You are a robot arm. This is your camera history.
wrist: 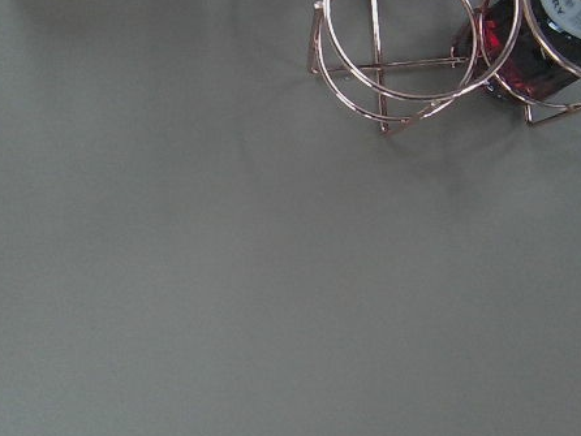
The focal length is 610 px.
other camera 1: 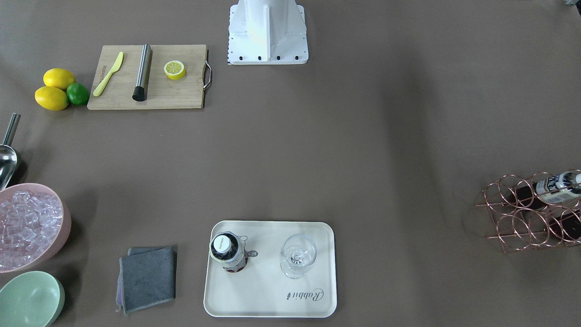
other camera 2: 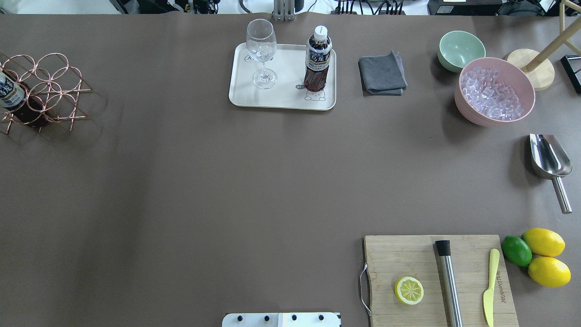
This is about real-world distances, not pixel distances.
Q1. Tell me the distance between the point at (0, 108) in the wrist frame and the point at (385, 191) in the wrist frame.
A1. 9.6 inches

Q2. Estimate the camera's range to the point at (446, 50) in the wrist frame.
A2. 14.8 inches

